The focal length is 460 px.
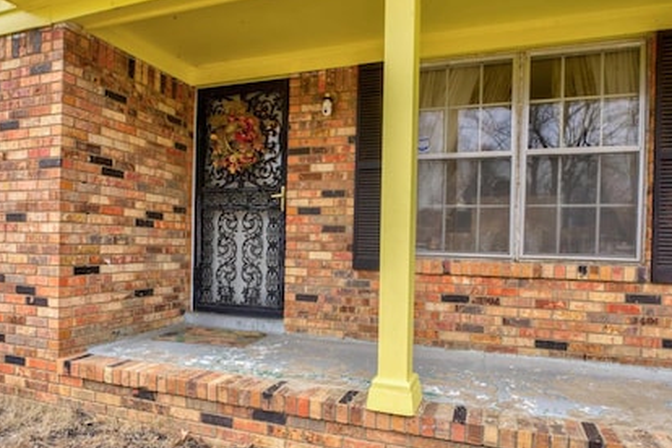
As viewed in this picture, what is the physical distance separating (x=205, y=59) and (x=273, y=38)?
0.74 meters

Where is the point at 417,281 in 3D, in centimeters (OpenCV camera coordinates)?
(58, 41, 321)

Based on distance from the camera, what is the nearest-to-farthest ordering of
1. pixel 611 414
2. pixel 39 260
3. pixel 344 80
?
pixel 611 414 → pixel 39 260 → pixel 344 80

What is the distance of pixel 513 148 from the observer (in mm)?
3132

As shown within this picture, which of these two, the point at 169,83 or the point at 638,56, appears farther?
the point at 169,83

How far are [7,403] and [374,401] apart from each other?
8.03 feet

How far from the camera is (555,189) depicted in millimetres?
3066

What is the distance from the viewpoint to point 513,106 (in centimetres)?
315

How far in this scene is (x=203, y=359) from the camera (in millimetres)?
2859

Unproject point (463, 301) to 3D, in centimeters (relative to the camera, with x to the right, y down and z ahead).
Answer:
(88, 54, 311)

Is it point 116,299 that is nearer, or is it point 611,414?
point 611,414

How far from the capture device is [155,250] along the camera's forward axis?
3.59 m

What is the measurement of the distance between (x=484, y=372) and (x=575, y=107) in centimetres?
184

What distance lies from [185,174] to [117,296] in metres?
1.20

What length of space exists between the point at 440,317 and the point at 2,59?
344 centimetres

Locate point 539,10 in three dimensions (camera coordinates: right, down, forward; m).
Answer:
(1.25, -1.30, 2.87)

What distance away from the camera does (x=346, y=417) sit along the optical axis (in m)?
2.15

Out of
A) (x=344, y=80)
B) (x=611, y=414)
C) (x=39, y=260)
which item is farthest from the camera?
(x=344, y=80)

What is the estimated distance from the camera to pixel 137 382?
2.57 m

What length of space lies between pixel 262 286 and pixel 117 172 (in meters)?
1.38

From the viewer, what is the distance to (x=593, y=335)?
2.85 metres

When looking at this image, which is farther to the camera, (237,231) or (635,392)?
(237,231)

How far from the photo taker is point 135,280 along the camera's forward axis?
134 inches
